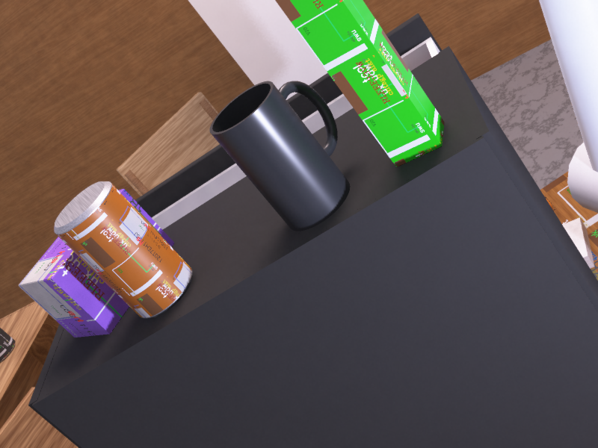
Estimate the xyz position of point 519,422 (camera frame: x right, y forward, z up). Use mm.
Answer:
(215, 810, -193)

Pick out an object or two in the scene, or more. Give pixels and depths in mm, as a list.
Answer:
- can (124, 249): 732 mm

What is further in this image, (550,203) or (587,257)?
(550,203)

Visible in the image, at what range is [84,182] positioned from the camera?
4.466m

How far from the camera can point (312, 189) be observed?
2.284ft

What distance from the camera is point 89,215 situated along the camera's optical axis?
0.713 meters

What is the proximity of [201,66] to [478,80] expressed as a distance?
1.281 meters

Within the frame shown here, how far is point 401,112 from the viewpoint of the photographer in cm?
66.6

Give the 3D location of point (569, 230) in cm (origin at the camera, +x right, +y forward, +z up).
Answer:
(42.1, 130.0, -1.0)

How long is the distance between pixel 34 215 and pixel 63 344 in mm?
4009

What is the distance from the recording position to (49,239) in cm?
476.1

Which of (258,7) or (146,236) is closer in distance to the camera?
(146,236)

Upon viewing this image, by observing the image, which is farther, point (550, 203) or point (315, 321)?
point (550, 203)

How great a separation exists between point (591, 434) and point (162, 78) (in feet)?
11.287

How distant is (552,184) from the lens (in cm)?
145.8

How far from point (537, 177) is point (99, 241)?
241.0cm

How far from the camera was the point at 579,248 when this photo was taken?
1255 millimetres

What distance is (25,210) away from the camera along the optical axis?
4.656 m
